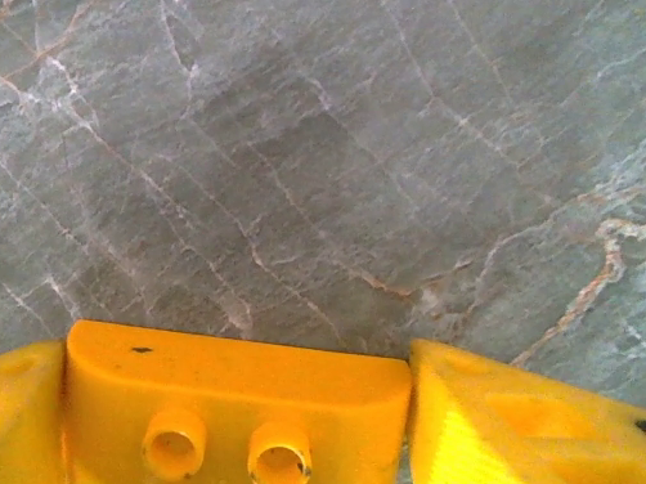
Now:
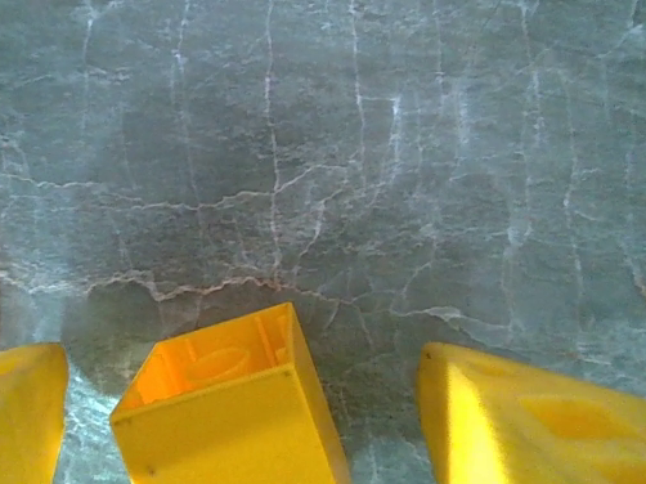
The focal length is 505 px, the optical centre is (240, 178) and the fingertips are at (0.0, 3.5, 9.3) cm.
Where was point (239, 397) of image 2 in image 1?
out of view
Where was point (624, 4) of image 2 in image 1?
[167, 57]
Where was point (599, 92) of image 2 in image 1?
[208, 148]
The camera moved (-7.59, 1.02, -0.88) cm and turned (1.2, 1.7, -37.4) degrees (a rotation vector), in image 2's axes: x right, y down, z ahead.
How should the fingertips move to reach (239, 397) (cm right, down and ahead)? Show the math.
In image 1: out of view, so can't triangulate
Estimated depth ≈ 7.8 cm
Right of the camera = (x − centre x) × depth ÷ focal length = (239 − 240) × 7.8 ÷ 505 = 0.0 cm
Down from the camera = (y − centre y) × depth ÷ focal length = (397 − 178) × 7.8 ÷ 505 = 3.4 cm
Offset = (right, down, depth) − fingertips = (0.0, 3.4, 7.8) − (0.0, 3.5, 9.3) = (0.0, -0.1, -1.5) cm
Between the fingers? yes
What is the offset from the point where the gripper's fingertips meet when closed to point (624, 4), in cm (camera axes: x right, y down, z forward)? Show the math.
In image 1: (167, 57)
Lens distortion: small
Corrected for the turn = (167, 57) rotated by (-1.2, -1.7, 37.4) degrees = (238, 43)
Shift in x = 238 − 624 = -386 px
Pixels from centre = 238 − 240 = -2 px
Depth = (focal length × move right − pixels from centre × move ahead) ÷ shift = (505 × (-7.59) − (-2) × (-0.88)) ÷ (-386) = (-3832.95 − 1.76) ÷ (-386) = -3834.71 ÷ (-386) = 9.9 cm
Right of the camera = (x − centre x) × depth ÷ focal length = (624 − 240) × 9.9 ÷ 505 = 7.5 cm
Down from the camera = (y − centre y) × depth ÷ focal length = (4 − 178) × 9.9 ÷ 505 = -3.4 cm
Offset = (right, down, depth) − fingertips = (7.5, -3.4, 9.9) − (0.0, 3.5, 9.3) = (7.5, -6.9, 0.6) cm
Between the fingers? no
